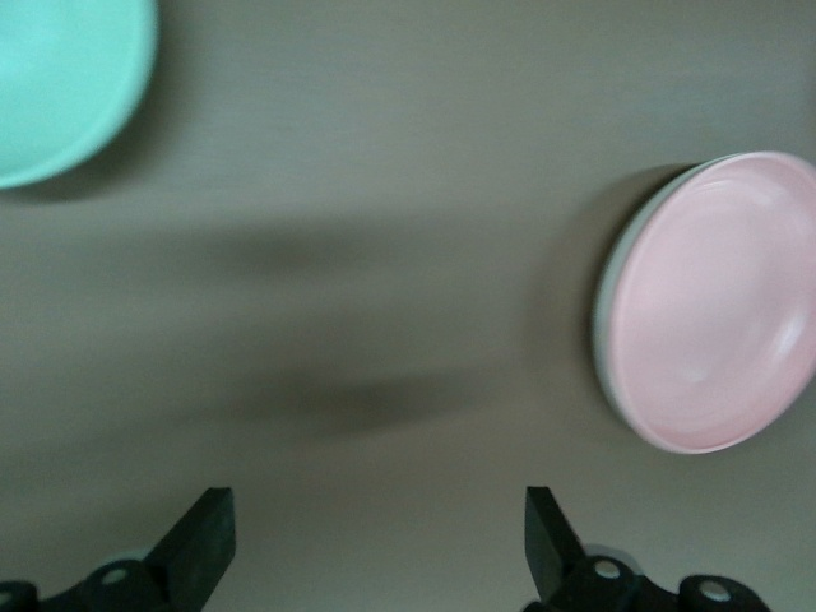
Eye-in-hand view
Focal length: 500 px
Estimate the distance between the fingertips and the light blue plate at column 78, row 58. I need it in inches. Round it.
9 in

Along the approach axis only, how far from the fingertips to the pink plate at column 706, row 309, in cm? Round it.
19 cm

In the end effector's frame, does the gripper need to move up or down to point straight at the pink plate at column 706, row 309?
up

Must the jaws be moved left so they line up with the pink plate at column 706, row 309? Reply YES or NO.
NO

